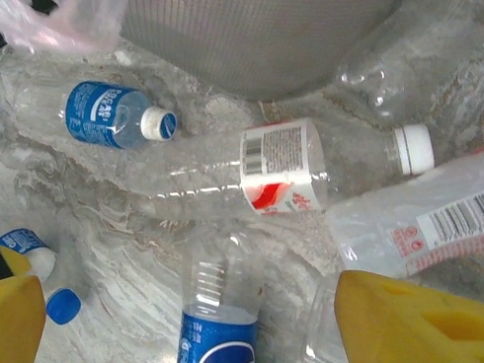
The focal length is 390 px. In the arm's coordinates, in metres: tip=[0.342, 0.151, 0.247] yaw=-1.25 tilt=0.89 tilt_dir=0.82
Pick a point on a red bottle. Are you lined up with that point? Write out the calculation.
Red bottle: at (283, 168)
Where the gripper would land if lowered straight down: (351, 274)
Error right in the image: about -0.023 m
Error up in the image: about 0.071 m
Image right, in the arm's axes = (cos(yaw), sin(yaw)) = (cos(-1.25), sin(-1.25)) = (0.315, -0.949)
Image up, in the arm's axes = (-sin(yaw), cos(yaw)) = (0.949, 0.315)
Move = error right * image right + error up * image up = -0.023 * (0.315, -0.949) + 0.071 * (0.949, 0.315) = (0.060, 0.044) m
Target = tip + move = (0.342, 0.151) + (0.060, 0.044) = (0.402, 0.195) m
Length of the move = sqrt(0.060^2 + 0.044^2) = 0.074 m
Lined up (within 0.02 m)? 0.074 >= 0.02, so no
